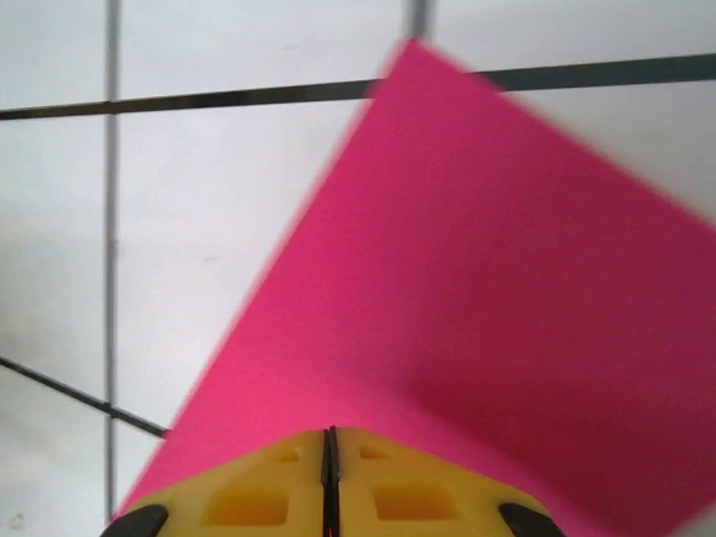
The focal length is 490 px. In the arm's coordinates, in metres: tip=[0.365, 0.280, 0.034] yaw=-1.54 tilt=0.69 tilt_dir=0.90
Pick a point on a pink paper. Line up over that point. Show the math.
Pink paper: at (482, 246)
Where the gripper would land: (378, 422)
Error right in the picture ≈ 0.023 m
Error up in the picture ≈ 0.039 m
Picture right, in the arm's axes = (cos(yaw), sin(yaw)) = (cos(-1.54), sin(-1.54)) = (0.031, -1.000)
Picture up, in the arm's axes = (-sin(yaw), cos(yaw)) = (1.000, 0.031)
Move = error right * picture right + error up * picture up = 0.023 * (0.031, -1.000) + 0.039 * (1.000, 0.031) = (0.040, -0.022) m
Goal = tip + move = (0.365, 0.280) + (0.040, -0.022) = (0.405, 0.258) m
Length of the move = sqrt(0.040^2 + (-0.022)^2) = 0.046 m
Lined up already (within 0.02 m)? 0.046 >= 0.02, so no
